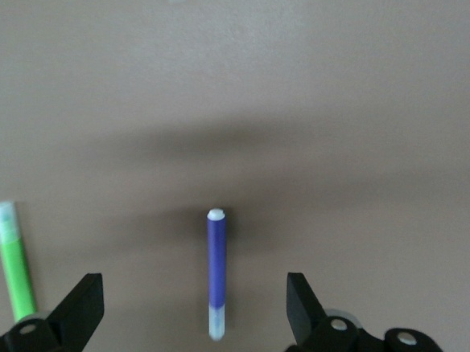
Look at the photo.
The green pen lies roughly 21.4 cm from the fingertips.
